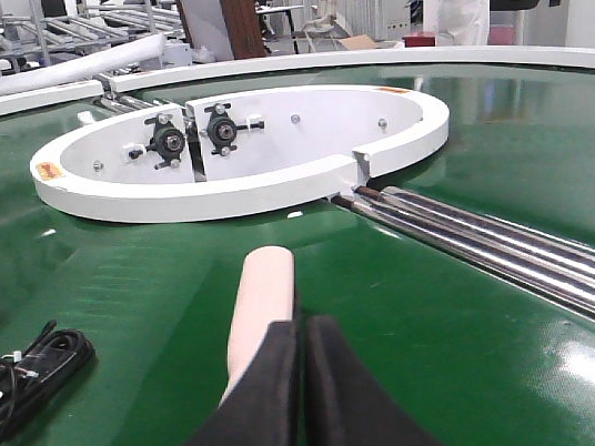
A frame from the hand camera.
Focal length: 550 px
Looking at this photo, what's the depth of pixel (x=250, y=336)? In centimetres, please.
32.0 cm

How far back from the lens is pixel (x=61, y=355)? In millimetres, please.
391 mm

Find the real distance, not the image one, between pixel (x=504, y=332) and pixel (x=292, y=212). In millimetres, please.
297 mm

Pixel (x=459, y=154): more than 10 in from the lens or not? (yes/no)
Yes

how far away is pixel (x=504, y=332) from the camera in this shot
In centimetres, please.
39.4 cm

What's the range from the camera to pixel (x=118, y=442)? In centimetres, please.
33.6 cm

